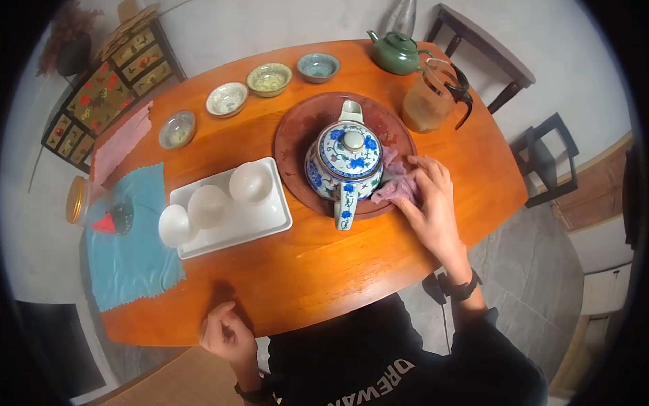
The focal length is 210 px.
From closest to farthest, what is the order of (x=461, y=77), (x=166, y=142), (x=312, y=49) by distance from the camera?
(x=461, y=77) < (x=166, y=142) < (x=312, y=49)

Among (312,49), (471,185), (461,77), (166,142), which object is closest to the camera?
(461,77)

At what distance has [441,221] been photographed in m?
0.262

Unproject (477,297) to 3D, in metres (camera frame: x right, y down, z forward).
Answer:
(0.255, 0.159, 0.253)

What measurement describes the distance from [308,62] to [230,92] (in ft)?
0.592

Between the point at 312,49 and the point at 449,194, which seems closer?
the point at 449,194

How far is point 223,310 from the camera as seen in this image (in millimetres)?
236

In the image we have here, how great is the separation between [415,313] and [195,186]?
3.925 ft

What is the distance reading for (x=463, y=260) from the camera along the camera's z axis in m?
0.258

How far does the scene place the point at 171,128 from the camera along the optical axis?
31.9 cm

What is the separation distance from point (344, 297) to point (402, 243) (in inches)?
5.13

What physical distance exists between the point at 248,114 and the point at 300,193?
20.1 centimetres

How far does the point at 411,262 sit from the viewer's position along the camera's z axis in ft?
1.063

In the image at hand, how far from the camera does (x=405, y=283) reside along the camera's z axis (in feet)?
1.031

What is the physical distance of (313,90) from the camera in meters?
0.393

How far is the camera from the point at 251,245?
31.0 centimetres

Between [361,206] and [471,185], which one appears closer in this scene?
[361,206]

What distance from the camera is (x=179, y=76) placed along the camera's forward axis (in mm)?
761

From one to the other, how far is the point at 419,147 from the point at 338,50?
31.5 cm

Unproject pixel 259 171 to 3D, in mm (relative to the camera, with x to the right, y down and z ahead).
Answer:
(-99, -48, 307)

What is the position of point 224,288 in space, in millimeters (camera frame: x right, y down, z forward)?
(-158, 138, 287)

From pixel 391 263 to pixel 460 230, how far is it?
6.10 inches

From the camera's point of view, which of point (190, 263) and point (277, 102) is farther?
point (277, 102)
